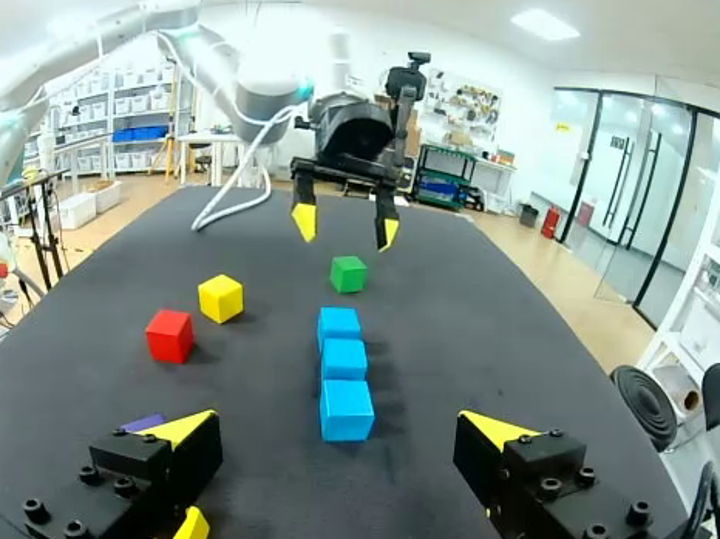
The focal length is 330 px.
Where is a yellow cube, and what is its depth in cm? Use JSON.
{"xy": [221, 294], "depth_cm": 27.3}
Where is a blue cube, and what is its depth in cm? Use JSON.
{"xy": [345, 402], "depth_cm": 19.7}
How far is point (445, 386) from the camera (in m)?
0.262
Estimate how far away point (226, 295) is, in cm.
27.8
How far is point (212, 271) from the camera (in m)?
0.360
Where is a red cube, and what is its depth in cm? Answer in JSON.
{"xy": [170, 329], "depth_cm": 22.2}
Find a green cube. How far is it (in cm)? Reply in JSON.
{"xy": [348, 274], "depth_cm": 35.3}
